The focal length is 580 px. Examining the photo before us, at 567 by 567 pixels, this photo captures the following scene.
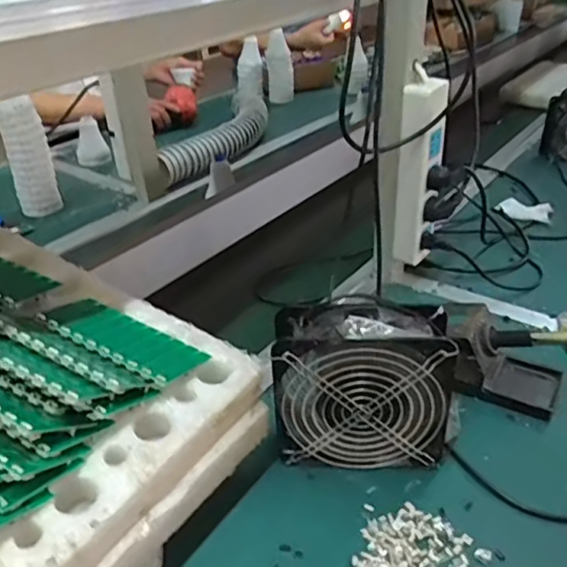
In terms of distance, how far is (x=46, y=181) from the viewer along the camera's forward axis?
1.014m

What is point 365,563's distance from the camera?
0.443 meters

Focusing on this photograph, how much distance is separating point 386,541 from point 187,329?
0.243 meters

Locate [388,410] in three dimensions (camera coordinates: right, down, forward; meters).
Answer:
(0.090, 0.109, 0.489)

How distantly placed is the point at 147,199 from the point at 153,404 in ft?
2.245

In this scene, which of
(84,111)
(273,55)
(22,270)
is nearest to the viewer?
(22,270)

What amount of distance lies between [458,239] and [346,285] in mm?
245

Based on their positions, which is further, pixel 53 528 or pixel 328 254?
pixel 328 254

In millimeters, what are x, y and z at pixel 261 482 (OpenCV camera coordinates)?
(-20, 178, 514)

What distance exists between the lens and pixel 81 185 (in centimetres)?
115.3

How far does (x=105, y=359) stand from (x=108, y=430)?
0.190 ft

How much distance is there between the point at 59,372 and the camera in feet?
1.356

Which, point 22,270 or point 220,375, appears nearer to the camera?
point 220,375

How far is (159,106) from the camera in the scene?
4.593 ft

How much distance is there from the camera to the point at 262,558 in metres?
0.457

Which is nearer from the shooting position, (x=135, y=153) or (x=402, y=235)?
(x=402, y=235)

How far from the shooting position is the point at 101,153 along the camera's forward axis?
125.0 centimetres

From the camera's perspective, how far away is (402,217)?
0.736 meters

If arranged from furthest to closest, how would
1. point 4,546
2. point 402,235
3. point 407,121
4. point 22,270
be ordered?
point 402,235
point 407,121
point 22,270
point 4,546

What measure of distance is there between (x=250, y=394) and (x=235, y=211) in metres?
0.366

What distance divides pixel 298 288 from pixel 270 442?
1.026 feet

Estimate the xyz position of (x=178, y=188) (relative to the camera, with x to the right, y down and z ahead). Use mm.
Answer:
(-191, -173, 1075)

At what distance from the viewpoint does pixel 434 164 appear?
700mm
